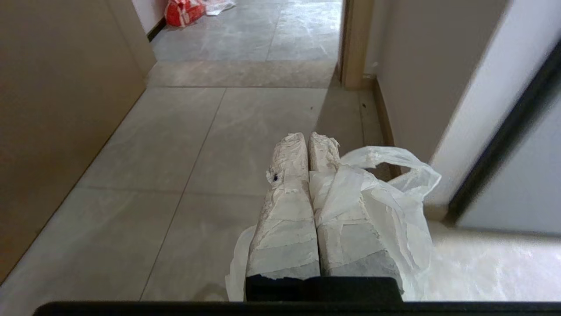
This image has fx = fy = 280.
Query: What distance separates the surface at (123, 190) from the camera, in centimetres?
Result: Looks like 96.6 centimetres.
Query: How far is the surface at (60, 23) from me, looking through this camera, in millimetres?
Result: Maybe 913 millimetres.
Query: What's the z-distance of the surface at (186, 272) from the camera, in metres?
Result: The camera is 0.764 metres from the surface at (186, 272).
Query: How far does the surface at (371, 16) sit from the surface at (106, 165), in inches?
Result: About 44.5 inches, straight-line.
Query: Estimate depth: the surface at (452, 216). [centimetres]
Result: Its depth is about 77.7 centimetres.
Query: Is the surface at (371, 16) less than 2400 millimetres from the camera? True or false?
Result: True
